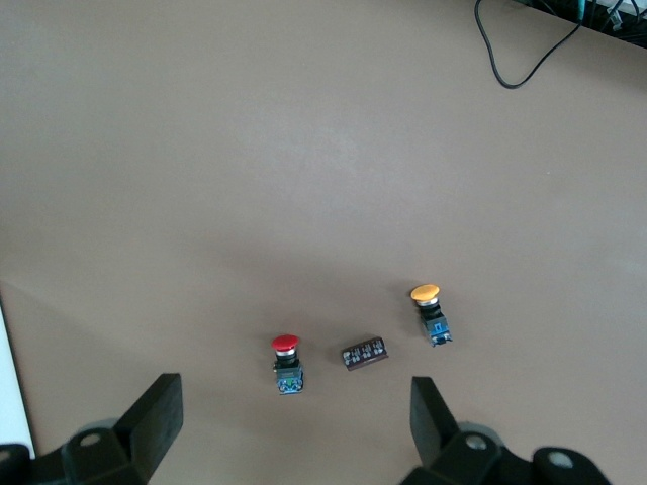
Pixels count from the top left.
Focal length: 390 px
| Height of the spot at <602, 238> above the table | 0.000 meters |
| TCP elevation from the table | 0.397 meters |
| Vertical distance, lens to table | 0.554 meters |
